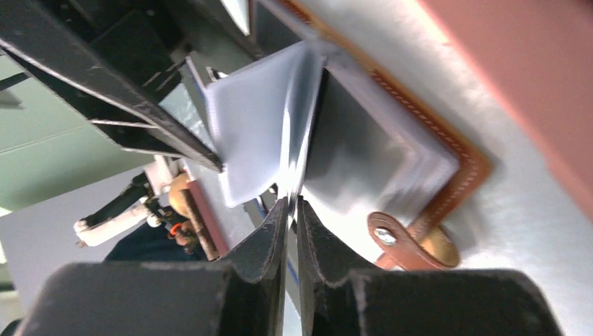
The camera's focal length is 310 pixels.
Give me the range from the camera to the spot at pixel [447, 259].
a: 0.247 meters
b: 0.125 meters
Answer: b
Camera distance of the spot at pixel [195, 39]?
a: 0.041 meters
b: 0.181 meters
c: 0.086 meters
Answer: b
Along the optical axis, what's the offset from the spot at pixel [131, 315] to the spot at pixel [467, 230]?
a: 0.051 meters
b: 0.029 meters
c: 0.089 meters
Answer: c
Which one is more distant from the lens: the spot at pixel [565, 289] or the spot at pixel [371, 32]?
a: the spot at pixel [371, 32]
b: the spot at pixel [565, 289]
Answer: a
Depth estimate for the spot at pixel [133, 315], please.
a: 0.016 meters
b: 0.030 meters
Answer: b
